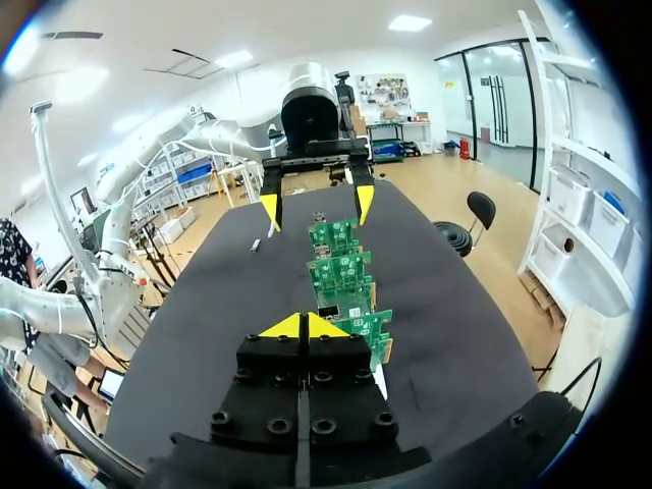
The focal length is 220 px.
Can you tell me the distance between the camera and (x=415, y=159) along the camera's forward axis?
350.5cm

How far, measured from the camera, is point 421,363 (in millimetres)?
219

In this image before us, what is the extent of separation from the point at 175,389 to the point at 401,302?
39.7cm

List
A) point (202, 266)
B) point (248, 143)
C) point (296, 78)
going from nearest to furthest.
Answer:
point (296, 78), point (248, 143), point (202, 266)

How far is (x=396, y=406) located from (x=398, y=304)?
0.550ft

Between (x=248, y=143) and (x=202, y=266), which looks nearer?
(x=248, y=143)

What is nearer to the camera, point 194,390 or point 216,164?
point 194,390

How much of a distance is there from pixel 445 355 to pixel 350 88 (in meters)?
2.528

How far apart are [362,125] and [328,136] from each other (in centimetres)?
340.3

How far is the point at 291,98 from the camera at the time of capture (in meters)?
0.203

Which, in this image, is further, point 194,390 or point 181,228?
point 181,228

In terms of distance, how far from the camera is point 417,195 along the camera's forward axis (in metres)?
2.266

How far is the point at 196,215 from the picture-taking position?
349.3 centimetres

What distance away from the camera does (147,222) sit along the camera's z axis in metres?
1.189

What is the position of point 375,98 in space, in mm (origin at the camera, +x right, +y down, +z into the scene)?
(1210, -2686, 3384)

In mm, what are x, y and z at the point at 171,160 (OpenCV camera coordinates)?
(-3294, -1809, 4015)

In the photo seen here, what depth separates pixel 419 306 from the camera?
0.297 m

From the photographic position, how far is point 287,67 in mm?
3117

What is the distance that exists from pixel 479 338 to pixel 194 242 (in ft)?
9.624

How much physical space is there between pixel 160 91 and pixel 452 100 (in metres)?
5.819

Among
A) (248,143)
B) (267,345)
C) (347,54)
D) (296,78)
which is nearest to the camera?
(267,345)

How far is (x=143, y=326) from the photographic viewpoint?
1.817 feet

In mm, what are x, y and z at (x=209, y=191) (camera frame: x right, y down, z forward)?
(-2274, -1030, 4290)
